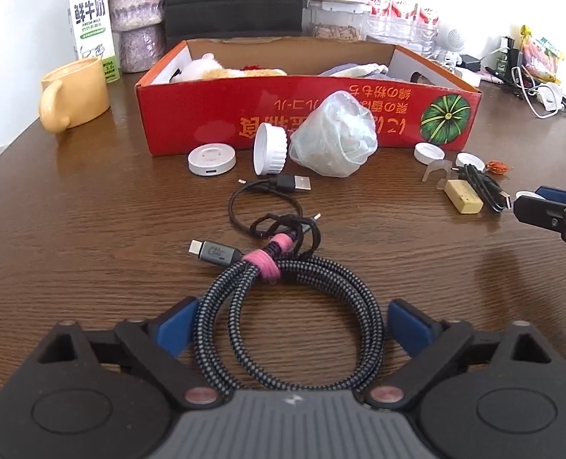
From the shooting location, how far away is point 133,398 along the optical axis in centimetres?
5.4

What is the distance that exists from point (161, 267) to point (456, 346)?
16.4cm

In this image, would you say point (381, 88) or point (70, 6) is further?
point (70, 6)

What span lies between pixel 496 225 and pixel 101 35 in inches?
25.63

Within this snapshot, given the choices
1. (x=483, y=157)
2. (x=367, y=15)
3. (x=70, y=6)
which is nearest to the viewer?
(x=483, y=157)

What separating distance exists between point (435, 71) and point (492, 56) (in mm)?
528

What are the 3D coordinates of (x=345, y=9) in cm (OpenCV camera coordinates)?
(10.9, -39.5, 46.4)

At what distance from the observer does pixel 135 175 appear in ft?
0.841

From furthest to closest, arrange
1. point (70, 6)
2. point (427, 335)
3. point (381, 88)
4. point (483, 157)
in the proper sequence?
point (70, 6)
point (483, 157)
point (381, 88)
point (427, 335)

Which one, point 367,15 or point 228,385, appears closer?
point 228,385

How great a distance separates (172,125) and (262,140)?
85mm

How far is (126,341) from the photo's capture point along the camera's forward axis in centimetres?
8.0

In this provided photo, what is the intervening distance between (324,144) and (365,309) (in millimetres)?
122

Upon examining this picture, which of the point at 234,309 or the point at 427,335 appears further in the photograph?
the point at 234,309

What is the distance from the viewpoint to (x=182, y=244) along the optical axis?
0.651 ft

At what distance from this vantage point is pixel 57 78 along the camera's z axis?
29.3 cm

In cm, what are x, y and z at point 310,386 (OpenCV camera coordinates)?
(1.2, 7.3, 13.5)

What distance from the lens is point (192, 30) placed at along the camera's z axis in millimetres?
490

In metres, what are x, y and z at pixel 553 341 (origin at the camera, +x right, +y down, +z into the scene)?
(0.171, 0.073, 0.138)

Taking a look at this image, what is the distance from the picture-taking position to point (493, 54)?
0.609 metres

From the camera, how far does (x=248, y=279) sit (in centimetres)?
15.4

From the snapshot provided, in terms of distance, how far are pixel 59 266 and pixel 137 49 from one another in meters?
0.510

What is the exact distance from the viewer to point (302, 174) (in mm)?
255
